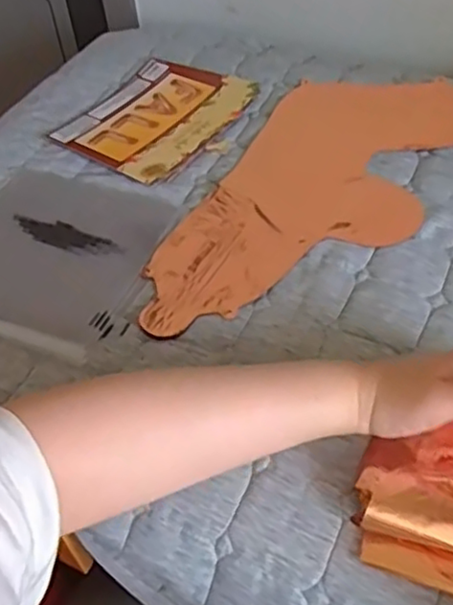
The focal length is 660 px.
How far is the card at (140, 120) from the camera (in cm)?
77.0
